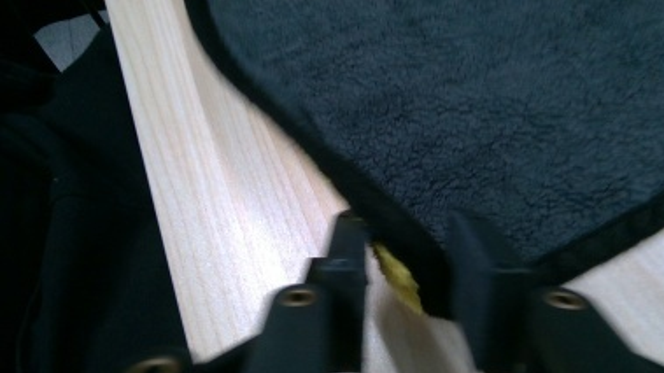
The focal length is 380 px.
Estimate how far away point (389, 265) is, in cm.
9.7
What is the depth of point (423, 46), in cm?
15.8
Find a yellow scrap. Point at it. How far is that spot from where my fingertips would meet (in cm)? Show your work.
Where the fingertips would meet: at (400, 230), depth ≈ 11.2 cm
Yellow scrap: at (398, 277), depth ≈ 9.5 cm
Ahead = object depth − fingertip depth = 9.5 − 11.2 = -1.7 cm
Right of the fingertips ≈ -0.2 cm
Down from the fingertips ≈ 1.1 cm
Straight-line distance = √(ahead² + right² + down²) = √((-1.7)² + (-0.2)² + 1.1²) = 2.0 cm
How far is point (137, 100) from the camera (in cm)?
18.2
